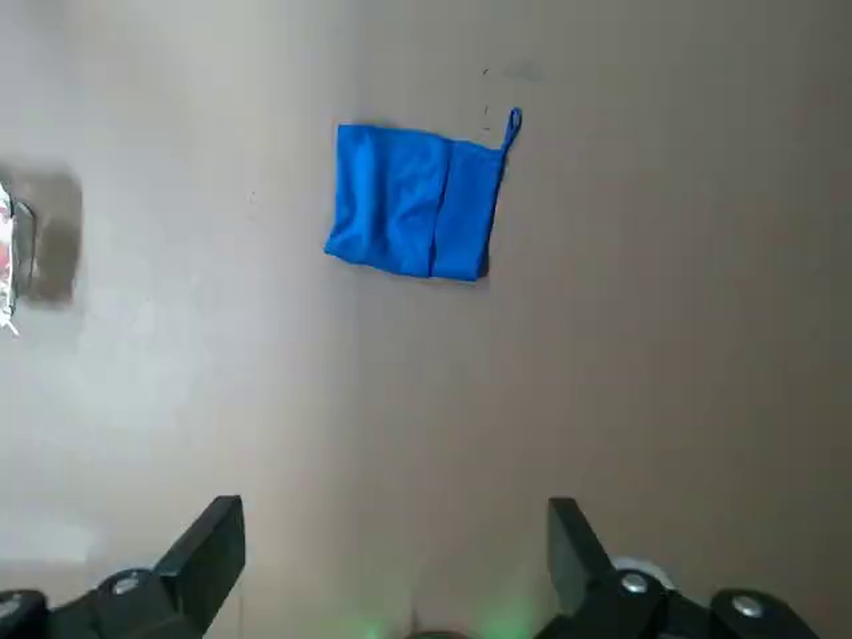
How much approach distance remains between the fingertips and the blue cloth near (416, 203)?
412 millimeters.
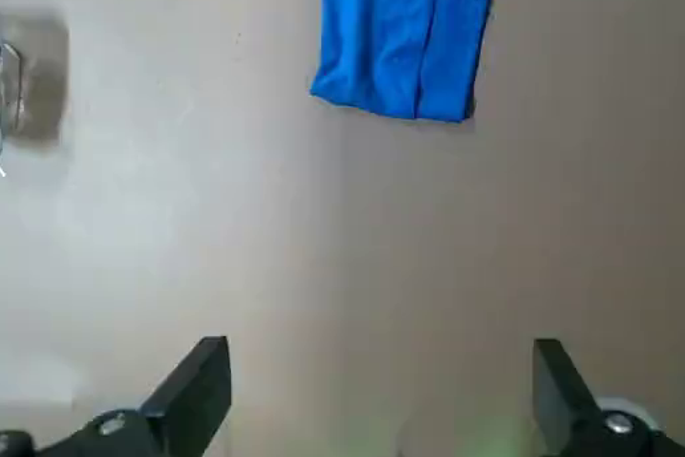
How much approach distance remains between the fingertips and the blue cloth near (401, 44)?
412 millimeters.
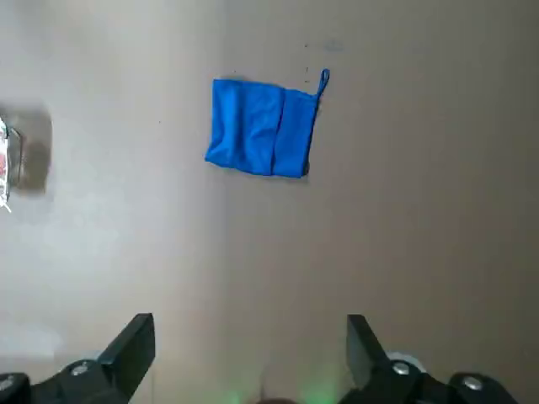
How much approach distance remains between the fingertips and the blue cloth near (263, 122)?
412 millimeters.
